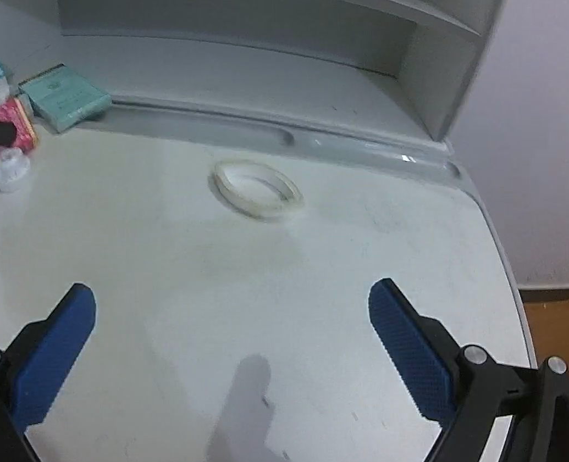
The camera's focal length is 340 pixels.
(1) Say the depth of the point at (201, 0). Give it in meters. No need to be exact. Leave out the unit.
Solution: 0.33
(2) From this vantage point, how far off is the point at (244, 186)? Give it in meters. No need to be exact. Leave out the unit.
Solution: 0.25
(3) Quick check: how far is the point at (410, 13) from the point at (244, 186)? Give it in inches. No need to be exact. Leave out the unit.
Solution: 9
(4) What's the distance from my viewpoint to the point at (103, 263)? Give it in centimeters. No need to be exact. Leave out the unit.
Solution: 19
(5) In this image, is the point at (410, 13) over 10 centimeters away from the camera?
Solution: yep
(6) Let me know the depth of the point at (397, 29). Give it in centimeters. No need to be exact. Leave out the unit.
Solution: 37
